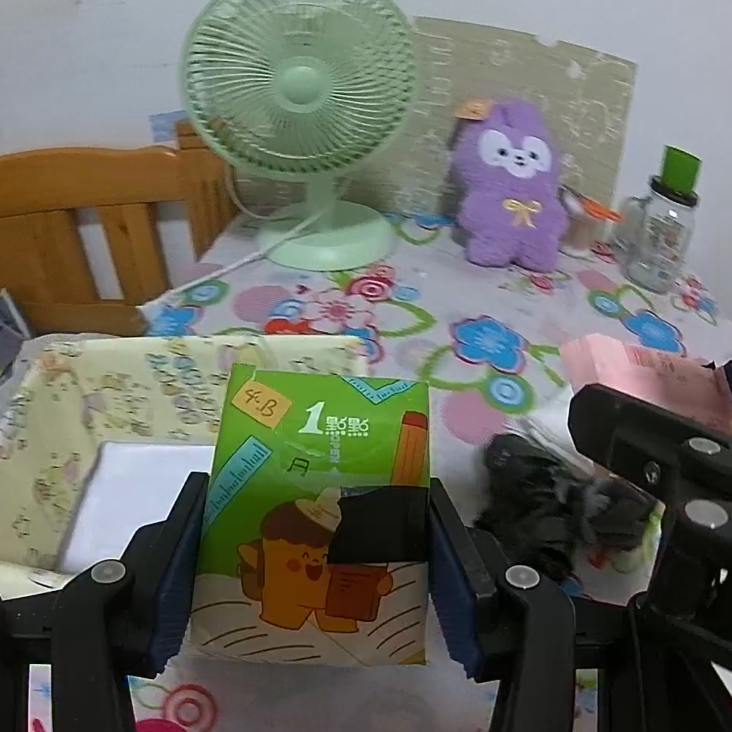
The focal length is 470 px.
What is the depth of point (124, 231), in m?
0.69
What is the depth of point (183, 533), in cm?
8.8
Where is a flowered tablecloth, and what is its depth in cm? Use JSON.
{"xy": [486, 328], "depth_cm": 41.8}
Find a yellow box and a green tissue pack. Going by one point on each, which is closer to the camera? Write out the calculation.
Yellow box: at (93, 411), depth ≈ 28.6 cm
Green tissue pack: at (316, 502), depth ≈ 9.8 cm
Comparison: 9.8 < 28.6
Answer: green tissue pack
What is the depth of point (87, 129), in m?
0.60
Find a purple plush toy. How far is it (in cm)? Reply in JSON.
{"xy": [512, 192], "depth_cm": 46.6}
